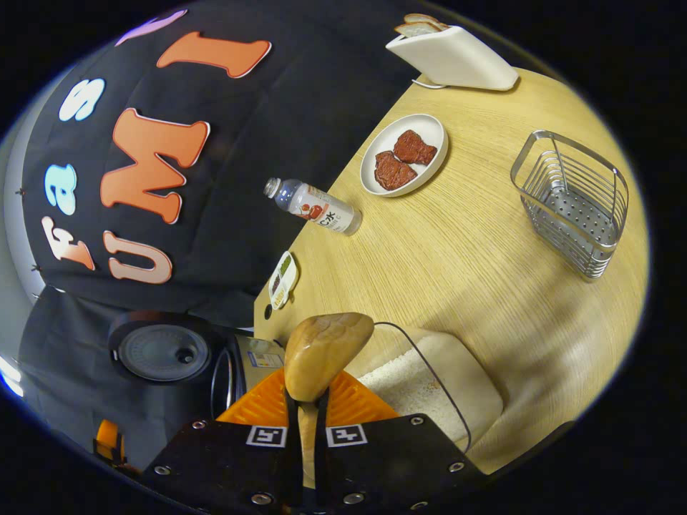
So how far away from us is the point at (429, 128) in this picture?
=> 332 mm
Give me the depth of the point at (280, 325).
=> 590 mm
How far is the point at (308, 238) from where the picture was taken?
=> 637 mm
